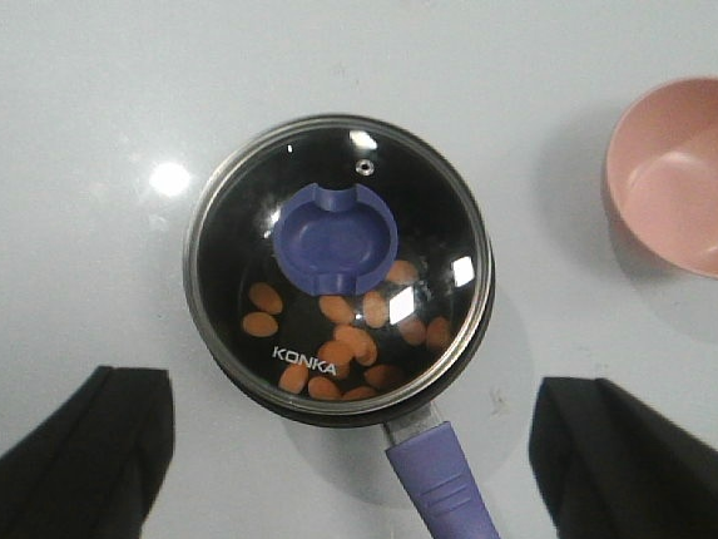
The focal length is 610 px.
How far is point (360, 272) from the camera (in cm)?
30.2
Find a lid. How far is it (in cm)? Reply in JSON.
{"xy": [338, 260], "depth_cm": 30.5}
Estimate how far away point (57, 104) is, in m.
0.482
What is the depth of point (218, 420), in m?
0.416
